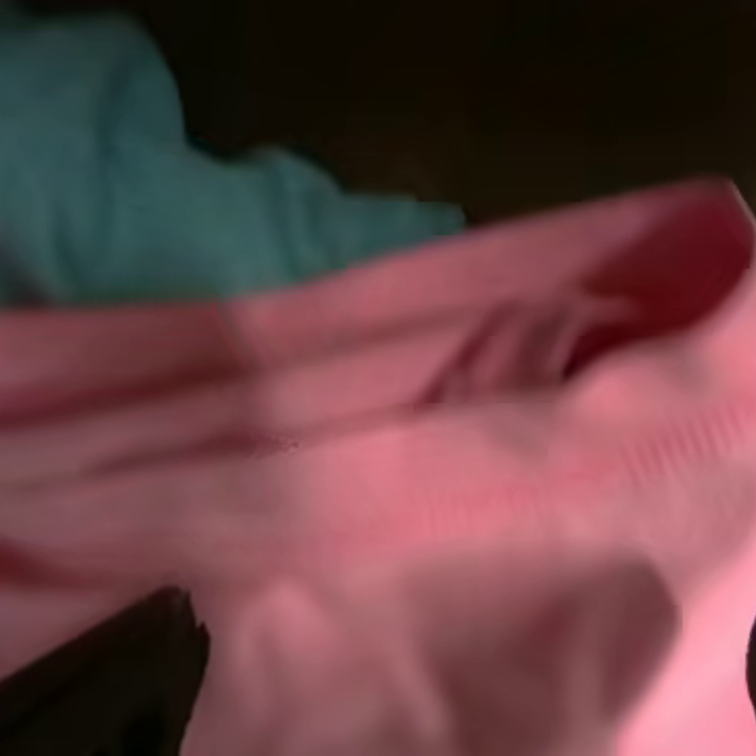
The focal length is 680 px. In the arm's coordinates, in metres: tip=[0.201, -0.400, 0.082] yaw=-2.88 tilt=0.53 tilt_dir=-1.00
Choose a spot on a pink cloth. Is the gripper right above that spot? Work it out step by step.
Pink cloth: at (484, 463)
Where the gripper would land: (510, 568)
Offset right in the picture ≈ -0.005 m
Offset up in the picture ≈ 0.021 m
Picture right, in the arm's axes = (cos(yaw), sin(yaw)) = (cos(-2.88), sin(-2.88)) = (-0.966, -0.259)
Picture up, in the arm's axes = (-sin(yaw), cos(yaw)) = (0.259, -0.966)
Move = offset right × picture right + offset up × picture up = -0.005 × (-0.966, -0.259) + 0.021 × (0.259, -0.966) = (0.010, -0.019) m
New position = tip + move = (0.201, -0.400) + (0.010, -0.019) = (0.211, -0.419) m
Distance to move = √(0.010² + (-0.019)²) = 0.021 m
Lined up (within 0.02 m)? 0.021 ≥ 0.02, so no
